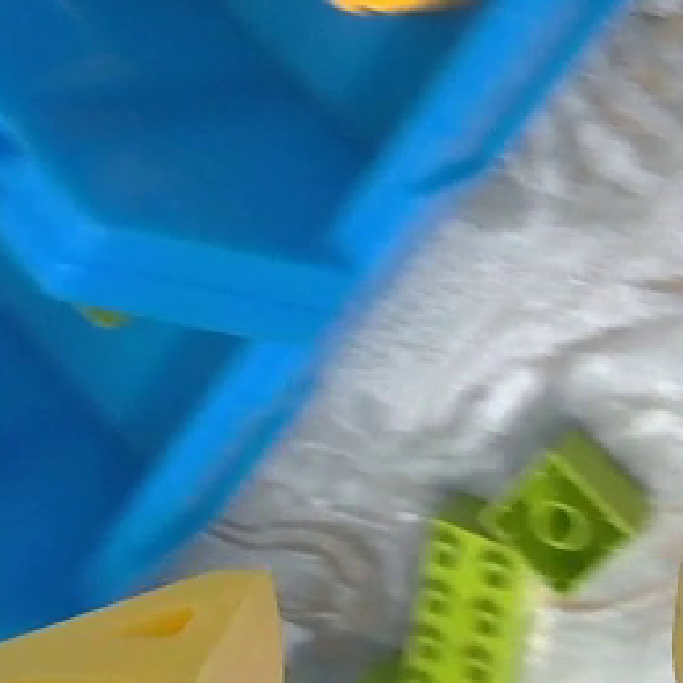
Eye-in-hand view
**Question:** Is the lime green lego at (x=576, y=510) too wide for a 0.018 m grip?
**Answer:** Yes.

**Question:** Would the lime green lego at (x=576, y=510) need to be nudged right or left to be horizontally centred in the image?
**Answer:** Left.

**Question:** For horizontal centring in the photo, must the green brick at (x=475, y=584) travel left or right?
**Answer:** Left.

